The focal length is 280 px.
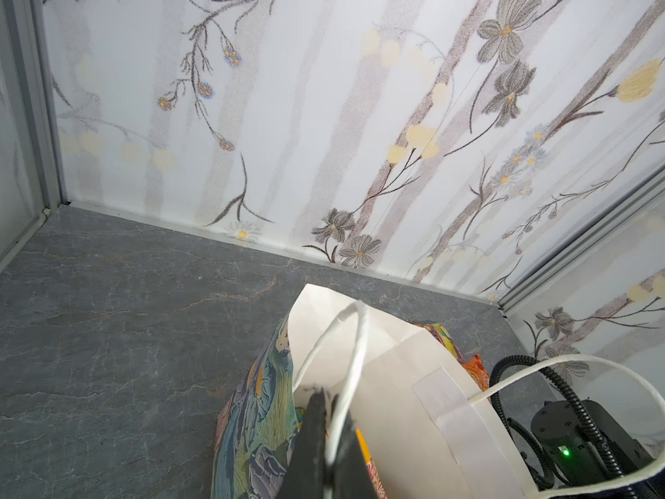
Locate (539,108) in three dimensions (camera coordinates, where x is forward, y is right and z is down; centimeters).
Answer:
(54.0, 40.0, -25.6)

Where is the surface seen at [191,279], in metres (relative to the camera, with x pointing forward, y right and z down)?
(0.465, -0.236, 0.047)

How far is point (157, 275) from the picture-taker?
1.458 feet

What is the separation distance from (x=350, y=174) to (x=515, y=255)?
59.3 centimetres

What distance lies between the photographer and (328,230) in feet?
2.102

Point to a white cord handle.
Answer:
(358,349)

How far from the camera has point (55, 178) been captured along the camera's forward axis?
437 millimetres

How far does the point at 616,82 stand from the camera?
53.2 cm

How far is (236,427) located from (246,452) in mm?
39

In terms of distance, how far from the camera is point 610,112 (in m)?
0.572

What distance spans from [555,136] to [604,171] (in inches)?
8.23

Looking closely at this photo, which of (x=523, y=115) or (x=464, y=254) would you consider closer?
(x=523, y=115)

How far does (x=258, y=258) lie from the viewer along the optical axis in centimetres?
56.8

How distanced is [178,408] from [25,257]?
11.35 inches

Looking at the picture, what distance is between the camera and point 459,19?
42.1 cm

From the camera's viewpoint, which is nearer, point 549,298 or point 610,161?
point 610,161

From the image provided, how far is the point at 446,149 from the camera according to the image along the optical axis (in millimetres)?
564

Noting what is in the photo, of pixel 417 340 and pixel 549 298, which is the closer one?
pixel 417 340
